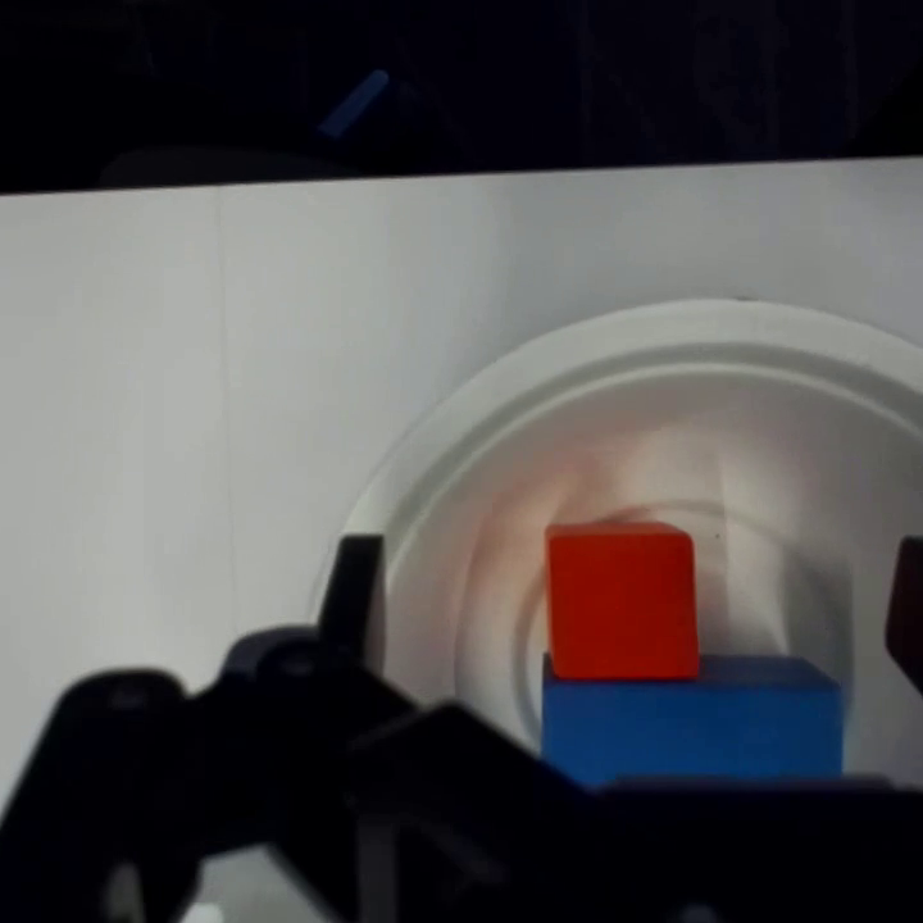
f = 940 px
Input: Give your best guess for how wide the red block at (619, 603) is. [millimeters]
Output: Looks like 30 millimeters.
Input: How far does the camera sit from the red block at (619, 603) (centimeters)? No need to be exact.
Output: I'd say 20 centimeters.
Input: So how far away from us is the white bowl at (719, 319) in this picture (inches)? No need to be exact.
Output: Estimated at 8 inches.
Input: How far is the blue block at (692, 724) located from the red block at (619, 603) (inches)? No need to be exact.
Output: Looks like 1 inch.
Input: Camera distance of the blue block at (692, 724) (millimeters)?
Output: 194 millimeters from the camera.
